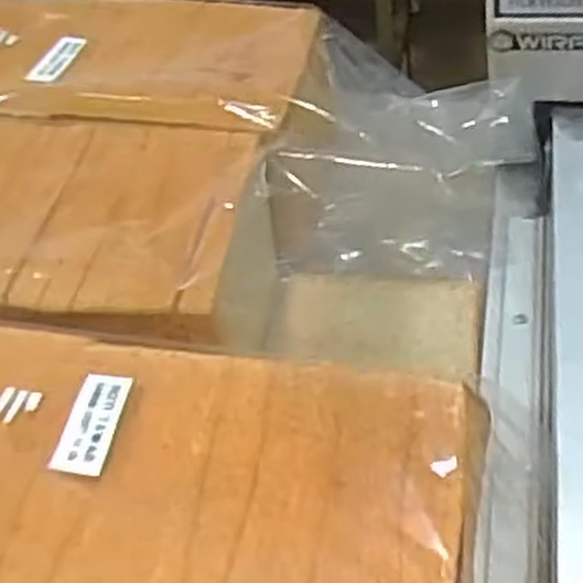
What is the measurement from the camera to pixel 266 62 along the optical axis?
0.512 meters

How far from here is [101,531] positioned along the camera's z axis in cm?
34.8

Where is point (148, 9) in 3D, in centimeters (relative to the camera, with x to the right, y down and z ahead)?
(-9.6, -18.9, 57.4)

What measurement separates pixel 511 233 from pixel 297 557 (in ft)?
0.928

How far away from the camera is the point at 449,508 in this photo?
0.344 metres

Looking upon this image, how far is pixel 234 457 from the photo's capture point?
1.191 ft

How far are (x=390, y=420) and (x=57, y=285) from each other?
0.544 feet

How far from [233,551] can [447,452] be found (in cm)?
9.0

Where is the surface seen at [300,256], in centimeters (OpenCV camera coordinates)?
(0.6, -2.3, 54.4)

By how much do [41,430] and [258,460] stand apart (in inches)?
3.47

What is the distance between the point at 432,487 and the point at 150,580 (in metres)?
0.107

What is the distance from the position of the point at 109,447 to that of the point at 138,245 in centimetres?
10.6

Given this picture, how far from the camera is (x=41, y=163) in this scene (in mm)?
479

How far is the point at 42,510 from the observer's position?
1.165ft

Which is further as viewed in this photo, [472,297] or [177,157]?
[472,297]

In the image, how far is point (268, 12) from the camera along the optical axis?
1.826 ft

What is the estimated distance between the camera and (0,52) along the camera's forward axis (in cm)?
55.3

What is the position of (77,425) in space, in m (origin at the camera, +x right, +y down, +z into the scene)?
(-0.084, 0.051, 0.373)

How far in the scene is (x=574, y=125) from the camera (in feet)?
1.717
